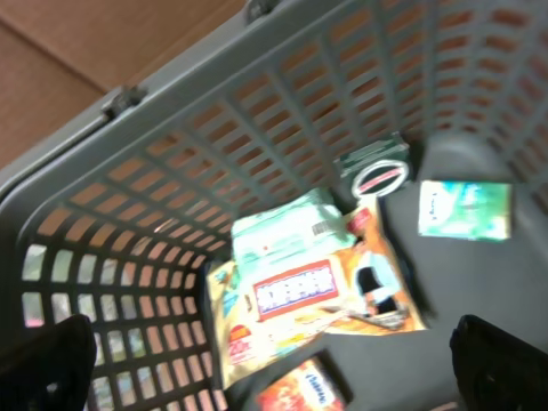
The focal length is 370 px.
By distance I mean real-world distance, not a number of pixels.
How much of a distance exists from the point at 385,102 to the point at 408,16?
8.0 cm

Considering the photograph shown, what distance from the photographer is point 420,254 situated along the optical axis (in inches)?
14.63

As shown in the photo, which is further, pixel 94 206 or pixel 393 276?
pixel 393 276

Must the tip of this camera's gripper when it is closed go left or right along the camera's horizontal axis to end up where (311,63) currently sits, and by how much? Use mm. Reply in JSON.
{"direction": "right", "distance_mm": 26}

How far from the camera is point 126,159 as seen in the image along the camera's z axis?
257 mm

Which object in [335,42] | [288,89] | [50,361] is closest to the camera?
[50,361]

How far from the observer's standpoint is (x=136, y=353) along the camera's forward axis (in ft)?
1.070

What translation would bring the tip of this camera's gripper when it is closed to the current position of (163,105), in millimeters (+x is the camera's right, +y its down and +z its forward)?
(-66, -96, 134)

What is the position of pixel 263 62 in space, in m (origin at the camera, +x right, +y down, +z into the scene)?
(-0.007, -0.088, 0.228)

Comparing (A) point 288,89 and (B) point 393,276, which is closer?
(A) point 288,89

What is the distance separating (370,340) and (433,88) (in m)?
0.243

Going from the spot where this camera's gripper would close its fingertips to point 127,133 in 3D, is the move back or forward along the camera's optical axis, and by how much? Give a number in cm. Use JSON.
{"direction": "forward", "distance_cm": 14.2}

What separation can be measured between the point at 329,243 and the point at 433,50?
18.2 centimetres

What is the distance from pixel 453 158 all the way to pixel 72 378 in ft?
1.260

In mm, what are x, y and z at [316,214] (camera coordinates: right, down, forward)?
(42, 8, 367)

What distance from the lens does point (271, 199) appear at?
1.252ft

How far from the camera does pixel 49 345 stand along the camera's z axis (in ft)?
0.257

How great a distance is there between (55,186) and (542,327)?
1.338 feet

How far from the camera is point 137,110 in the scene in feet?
0.741

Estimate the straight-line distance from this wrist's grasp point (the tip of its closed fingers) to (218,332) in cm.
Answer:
31.7

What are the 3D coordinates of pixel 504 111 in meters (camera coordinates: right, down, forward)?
(0.192, -0.079, 0.309)

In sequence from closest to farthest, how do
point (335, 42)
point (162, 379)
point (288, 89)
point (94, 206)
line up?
1. point (335, 42)
2. point (288, 89)
3. point (94, 206)
4. point (162, 379)

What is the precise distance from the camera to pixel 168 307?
39.2 cm

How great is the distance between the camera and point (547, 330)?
1.044 ft

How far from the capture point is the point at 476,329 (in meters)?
0.083

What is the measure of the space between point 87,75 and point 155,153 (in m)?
0.093

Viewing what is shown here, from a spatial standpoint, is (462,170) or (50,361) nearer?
(50,361)
